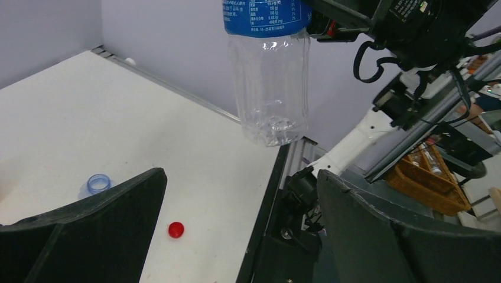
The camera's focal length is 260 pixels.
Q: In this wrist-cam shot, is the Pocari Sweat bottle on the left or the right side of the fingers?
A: right
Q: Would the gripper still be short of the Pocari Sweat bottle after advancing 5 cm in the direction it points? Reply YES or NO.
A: YES
